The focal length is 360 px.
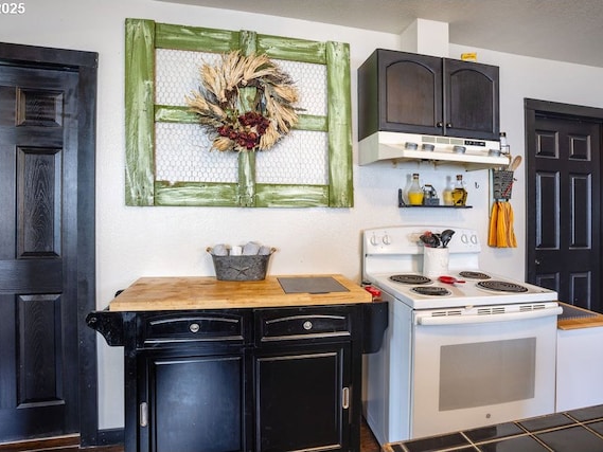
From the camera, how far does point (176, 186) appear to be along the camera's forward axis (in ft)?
6.73

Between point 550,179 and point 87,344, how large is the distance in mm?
3318

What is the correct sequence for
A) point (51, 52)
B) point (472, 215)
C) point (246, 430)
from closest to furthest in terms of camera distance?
point (246, 430) → point (51, 52) → point (472, 215)

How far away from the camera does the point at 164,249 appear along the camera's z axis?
6.82ft

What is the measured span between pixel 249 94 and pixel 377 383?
181 cm

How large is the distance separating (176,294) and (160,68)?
1279mm

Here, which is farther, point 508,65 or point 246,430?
point 508,65

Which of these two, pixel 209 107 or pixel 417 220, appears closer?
pixel 209 107

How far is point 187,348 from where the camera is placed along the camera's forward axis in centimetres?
158

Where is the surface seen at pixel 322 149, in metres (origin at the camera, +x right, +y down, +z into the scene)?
(0.13, -0.47, 2.22)

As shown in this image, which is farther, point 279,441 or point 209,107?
point 209,107

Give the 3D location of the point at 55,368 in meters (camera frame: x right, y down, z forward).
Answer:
(-1.39, 0.81, 2.07)

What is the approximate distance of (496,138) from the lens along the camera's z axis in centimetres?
214

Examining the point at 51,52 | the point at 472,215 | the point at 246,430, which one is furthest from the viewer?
the point at 472,215

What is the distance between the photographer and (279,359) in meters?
1.63

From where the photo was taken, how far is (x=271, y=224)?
219cm

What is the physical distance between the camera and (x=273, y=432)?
1635 mm

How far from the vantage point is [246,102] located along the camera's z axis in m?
2.07

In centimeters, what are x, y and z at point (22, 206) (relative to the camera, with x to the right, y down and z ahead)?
(-153, -11, 203)

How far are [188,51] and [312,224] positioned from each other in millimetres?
1233

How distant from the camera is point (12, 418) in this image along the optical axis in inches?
80.0

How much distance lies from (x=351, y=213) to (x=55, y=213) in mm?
1712

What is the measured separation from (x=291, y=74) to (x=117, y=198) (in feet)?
4.09
